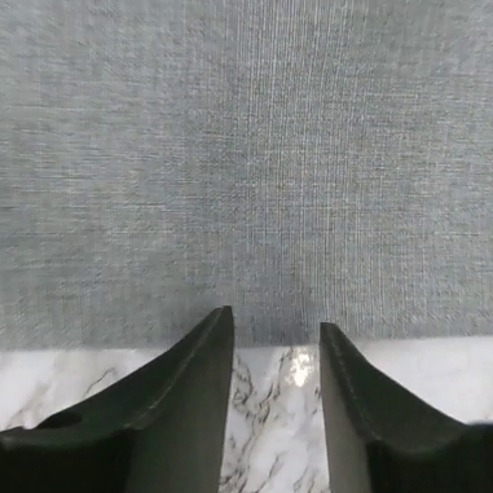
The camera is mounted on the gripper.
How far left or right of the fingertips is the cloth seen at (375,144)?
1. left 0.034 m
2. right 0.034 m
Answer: 2
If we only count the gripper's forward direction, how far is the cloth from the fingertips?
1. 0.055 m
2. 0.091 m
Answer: 1
